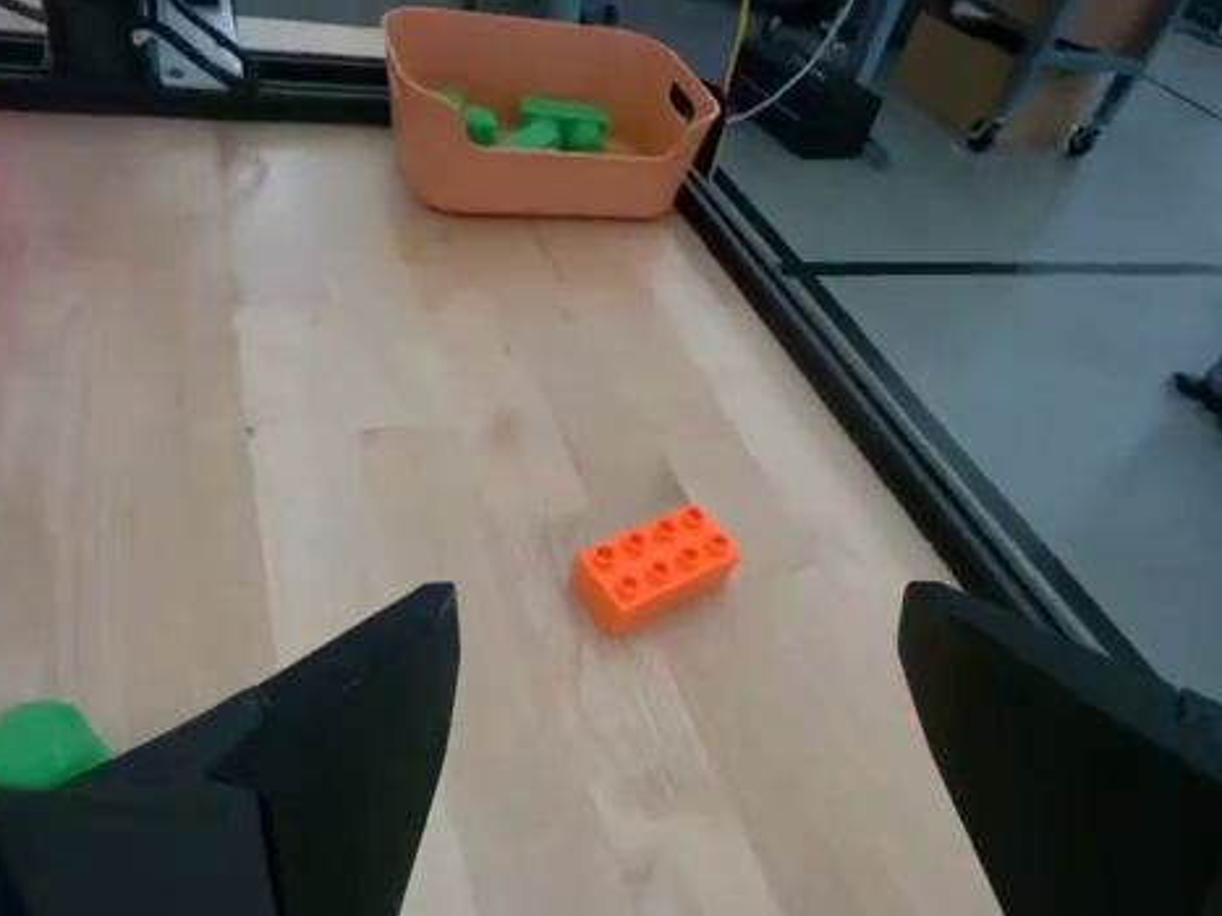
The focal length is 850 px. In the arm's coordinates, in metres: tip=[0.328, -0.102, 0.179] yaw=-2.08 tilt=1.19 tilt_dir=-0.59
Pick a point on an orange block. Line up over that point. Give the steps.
Orange block: at (642, 571)
Spot straight below the gripper: below the image
Gap right in the image ≈ 0.038 m
Gap up in the image ≈ 0.148 m
Image right, in the arm's axes = (cos(yaw), sin(yaw)) = (cos(-2.08), sin(-2.08)) = (-0.487, -0.873)
Image up, in the arm's axes = (-sin(yaw), cos(yaw)) = (0.873, -0.487)
Move = gap right × image right + gap up × image up = 0.038 × (-0.487, -0.873) + 0.148 × (0.873, -0.487) = (0.111, -0.105) m
New position = tip + move = (0.328, -0.102) + (0.111, -0.105) = (0.439, -0.207) m
Distance to move = √(0.111² + (-0.105)²) = 0.153 m
Lined up already (within 0.02 m)? 0.153 ≥ 0.02, so no
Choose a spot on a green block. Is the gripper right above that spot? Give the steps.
Green block: at (37, 744)
Spot straight below the gripper: below the image
Gap right in the image ≈ -0.136 m
Gap up in the image ≈ 0.048 m
Image right, in the arm's axes = (cos(yaw), sin(yaw)) = (cos(-2.08), sin(-2.08)) = (-0.487, -0.873)
Image up, in the arm's axes = (-sin(yaw), cos(yaw)) = (0.873, -0.487)
Move = gap right × image right + gap up × image up = -0.136 × (-0.487, -0.873) + 0.048 × (0.873, -0.487) = (0.108, 0.095) m
New position = tip + move = (0.328, -0.102) + (0.108, 0.095) = (0.436, -0.007) m
Distance to move = √(0.108² + 0.095²) = 0.144 m
Lined up (within 0.02 m)? 0.144 ≥ 0.02, so no
